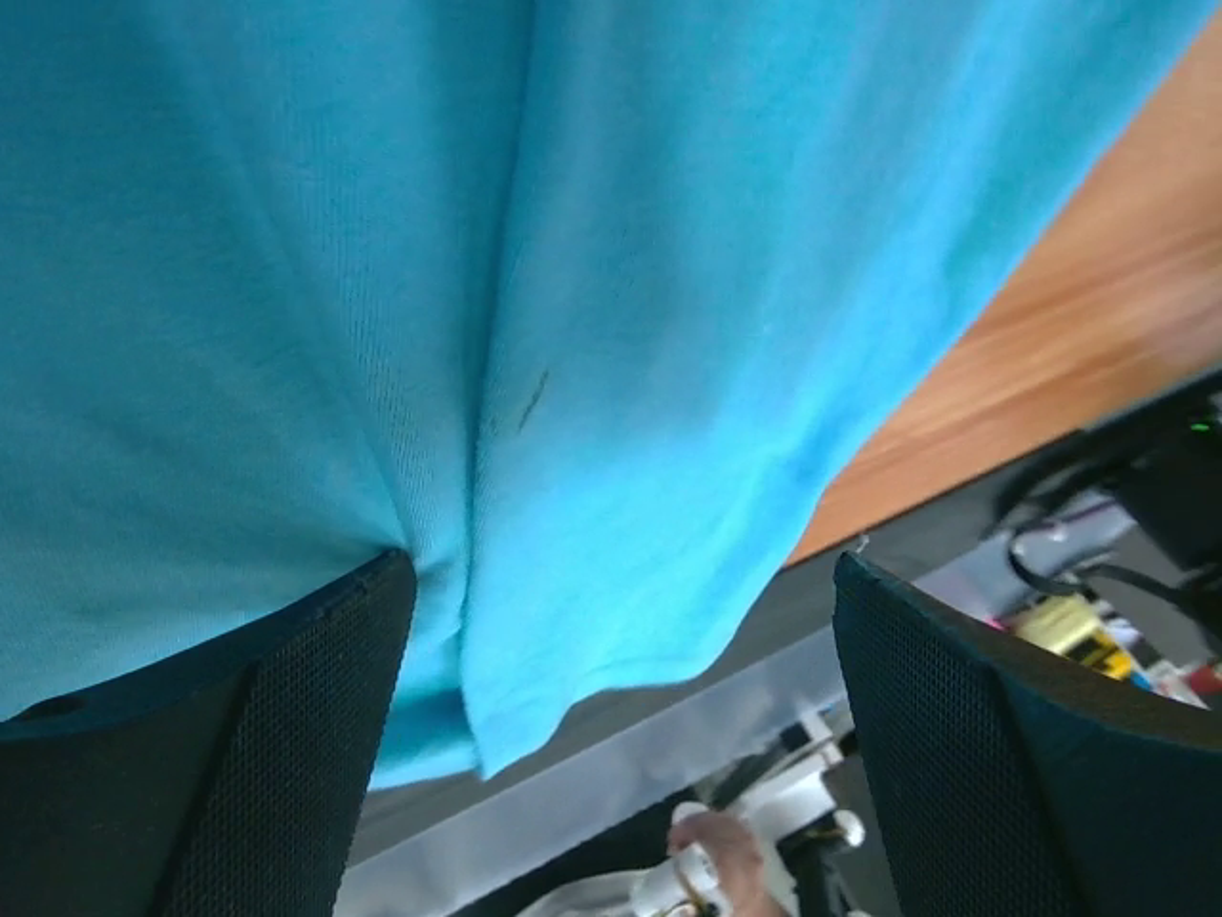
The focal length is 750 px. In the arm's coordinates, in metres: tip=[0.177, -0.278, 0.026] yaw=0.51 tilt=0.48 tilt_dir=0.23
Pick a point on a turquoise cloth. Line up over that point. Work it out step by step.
Turquoise cloth: at (541, 295)
Spot straight below the gripper: (586, 507)
Gap right in the picture ≈ -0.004 m
Gap up in the picture ≈ 0.059 m
Picture right, in the arm's axes = (cos(yaw), sin(yaw)) = (cos(0.51), sin(0.51)) = (0.873, 0.488)
Picture up, in the arm's axes = (-sin(yaw), cos(yaw)) = (-0.488, 0.873)
Move = gap right × picture right + gap up × picture up = -0.004 × (0.873, 0.488) + 0.059 × (-0.488, 0.873) = (-0.032, 0.050) m
New position = tip + move = (0.177, -0.278) + (-0.032, 0.050) = (0.145, -0.228) m
Length of the move = √((-0.032)² + 0.050²) = 0.059 m
Lined up already (within 0.02 m)? 0.059 ≥ 0.02, so no
